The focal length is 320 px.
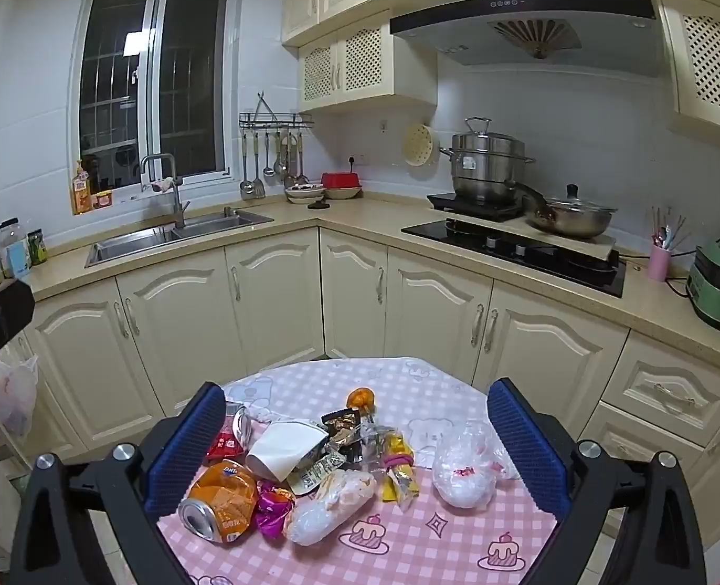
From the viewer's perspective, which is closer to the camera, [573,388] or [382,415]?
[382,415]

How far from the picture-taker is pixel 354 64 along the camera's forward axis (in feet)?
4.167

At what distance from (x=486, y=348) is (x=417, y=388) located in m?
0.492

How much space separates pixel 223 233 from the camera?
1.121 m

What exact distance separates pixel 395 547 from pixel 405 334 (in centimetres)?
91.7

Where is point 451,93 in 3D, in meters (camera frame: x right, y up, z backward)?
(0.434, 0.938, -1.279)

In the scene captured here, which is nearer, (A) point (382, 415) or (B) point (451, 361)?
(A) point (382, 415)

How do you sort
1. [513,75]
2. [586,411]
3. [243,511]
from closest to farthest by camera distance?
[243,511] < [586,411] < [513,75]

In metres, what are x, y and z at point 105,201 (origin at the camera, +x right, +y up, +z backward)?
(-1.240, 0.440, -1.172)

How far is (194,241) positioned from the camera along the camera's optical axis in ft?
3.451

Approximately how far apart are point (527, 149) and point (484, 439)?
3.950ft

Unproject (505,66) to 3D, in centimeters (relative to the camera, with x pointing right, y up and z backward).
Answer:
(62.3, 96.3, -103.2)

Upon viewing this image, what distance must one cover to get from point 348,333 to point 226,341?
530mm

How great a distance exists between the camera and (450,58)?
3.964 ft

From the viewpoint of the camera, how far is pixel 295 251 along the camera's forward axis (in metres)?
1.341

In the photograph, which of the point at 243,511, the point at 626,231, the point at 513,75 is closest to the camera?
the point at 243,511

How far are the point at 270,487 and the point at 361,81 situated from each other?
1538 millimetres

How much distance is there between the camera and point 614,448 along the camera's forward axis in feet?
2.045

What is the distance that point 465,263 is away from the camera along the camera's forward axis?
2.907 feet

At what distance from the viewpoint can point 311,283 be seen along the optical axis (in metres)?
1.454

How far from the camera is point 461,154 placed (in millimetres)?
1006

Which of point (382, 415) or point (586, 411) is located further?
point (586, 411)

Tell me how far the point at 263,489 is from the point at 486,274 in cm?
75.8
